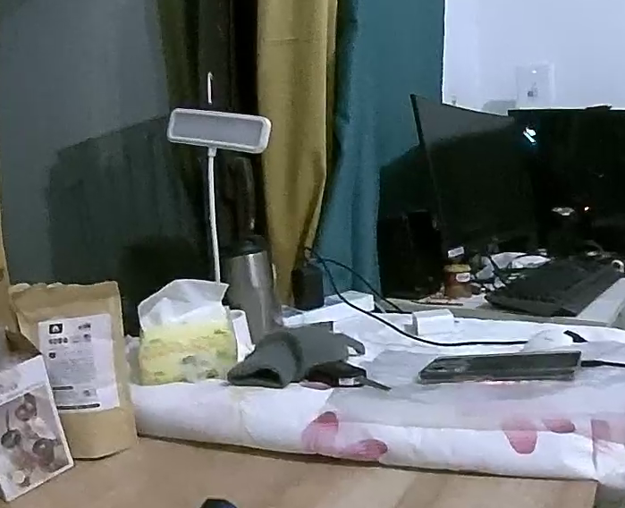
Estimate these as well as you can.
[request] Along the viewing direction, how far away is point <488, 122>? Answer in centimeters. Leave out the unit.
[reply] 127.8
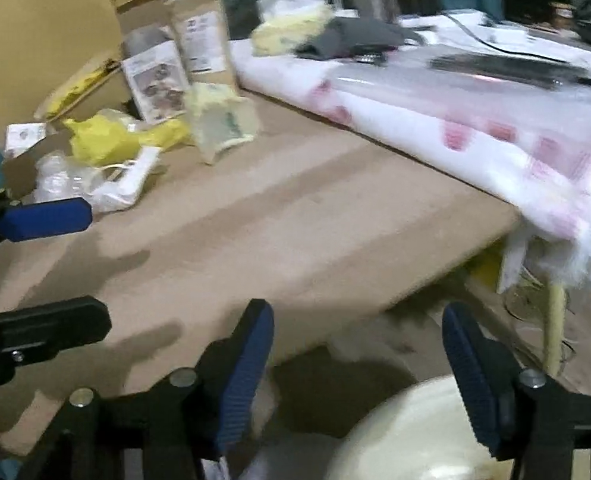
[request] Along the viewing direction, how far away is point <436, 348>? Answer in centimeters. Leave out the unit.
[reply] 89.0
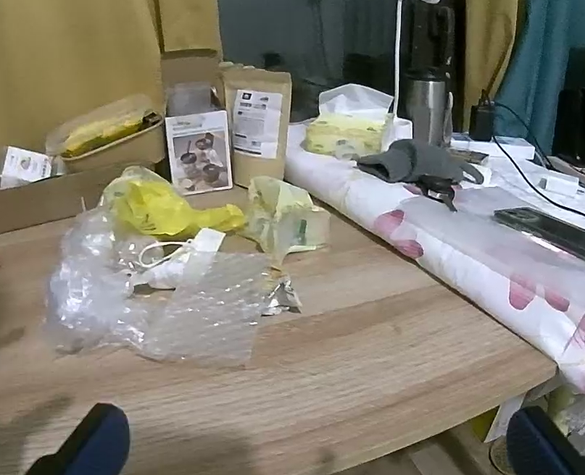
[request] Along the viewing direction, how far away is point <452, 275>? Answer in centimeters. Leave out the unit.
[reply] 41.9
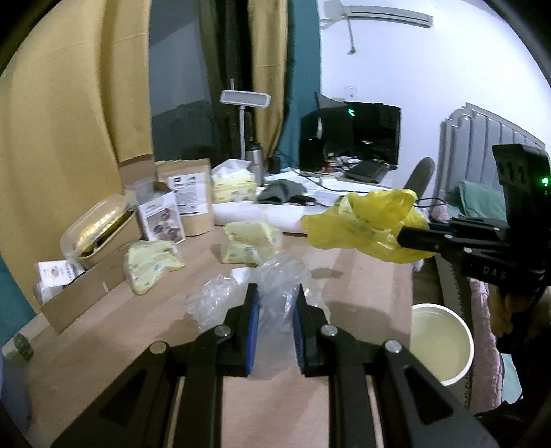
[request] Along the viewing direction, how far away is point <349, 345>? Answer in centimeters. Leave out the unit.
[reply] 6.8
